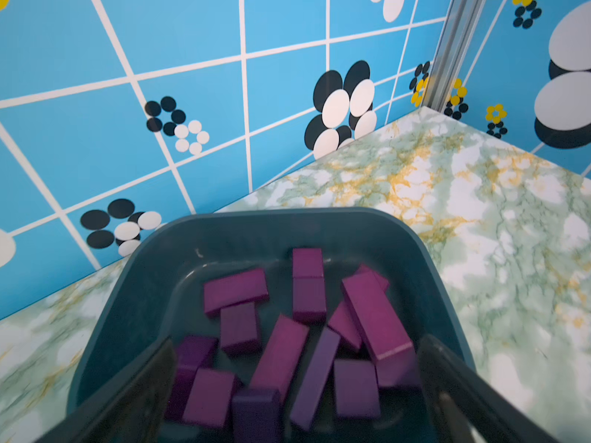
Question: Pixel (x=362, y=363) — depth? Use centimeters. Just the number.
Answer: 18.4

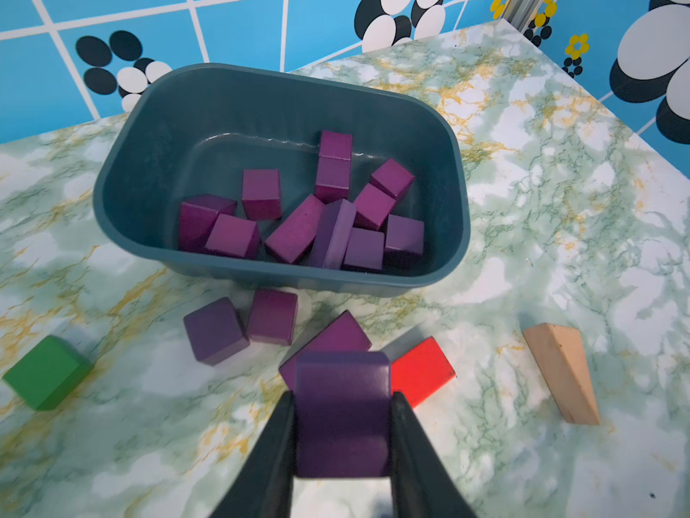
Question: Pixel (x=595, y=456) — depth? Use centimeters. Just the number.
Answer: 22.0

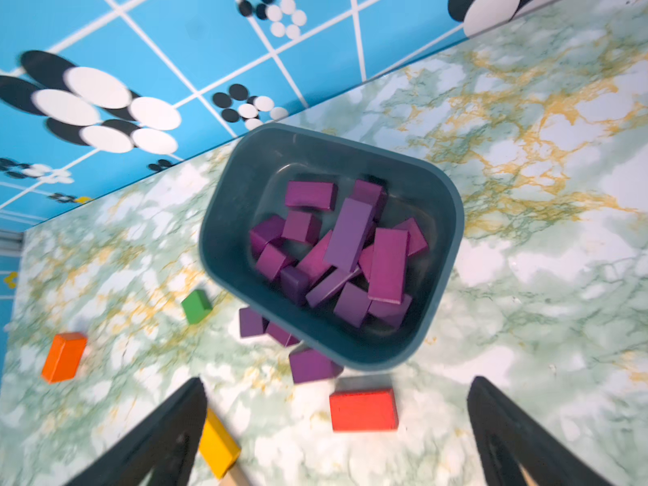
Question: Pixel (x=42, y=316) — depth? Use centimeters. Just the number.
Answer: 46.3

